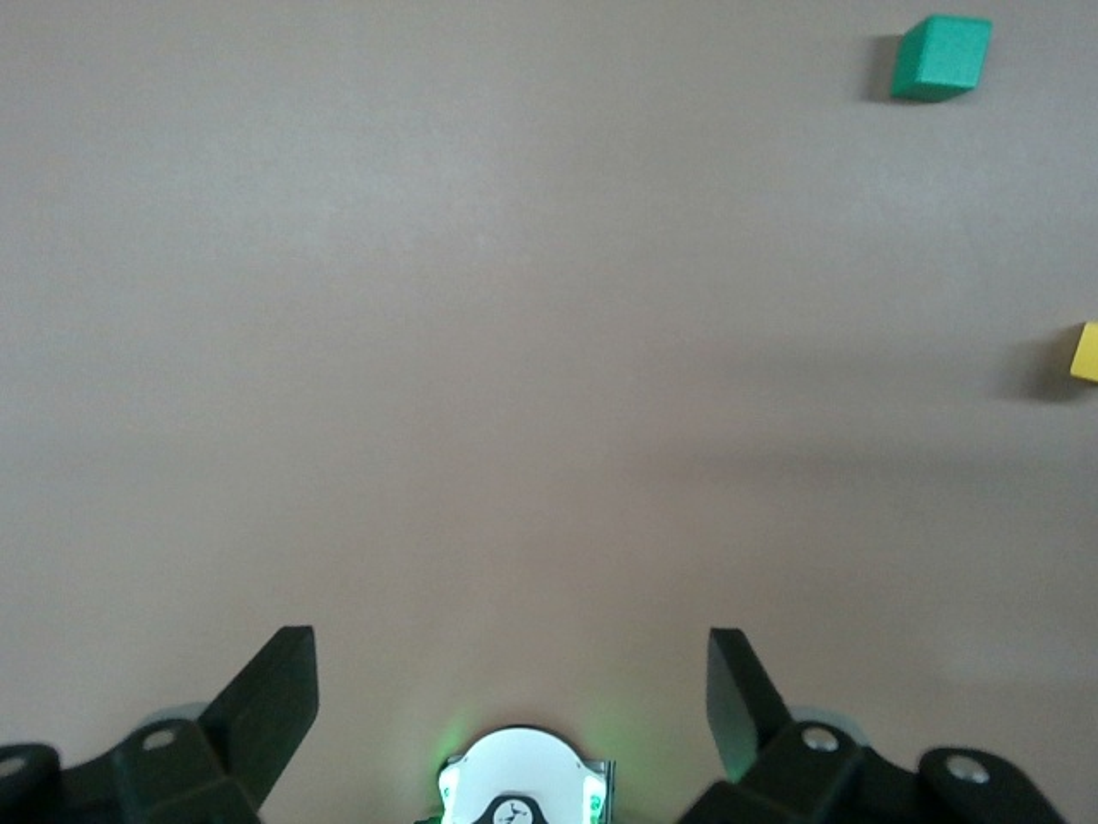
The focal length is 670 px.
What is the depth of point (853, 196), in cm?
59.6
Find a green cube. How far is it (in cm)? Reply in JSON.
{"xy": [942, 57], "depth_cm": 52.4}
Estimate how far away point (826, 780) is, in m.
0.10
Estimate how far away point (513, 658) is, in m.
0.73
